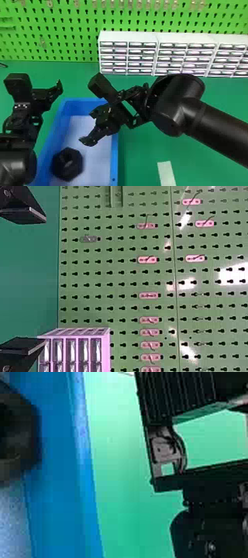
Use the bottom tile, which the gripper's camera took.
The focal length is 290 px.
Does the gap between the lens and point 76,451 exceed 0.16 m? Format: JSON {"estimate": true}
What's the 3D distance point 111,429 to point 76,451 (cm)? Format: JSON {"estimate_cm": 20.1}
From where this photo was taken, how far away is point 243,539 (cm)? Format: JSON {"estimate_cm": 16.4}
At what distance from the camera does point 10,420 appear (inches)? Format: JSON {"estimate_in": 11.9}
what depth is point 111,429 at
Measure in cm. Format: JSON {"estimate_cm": 46.7}
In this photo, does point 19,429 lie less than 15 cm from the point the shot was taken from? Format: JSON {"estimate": false}
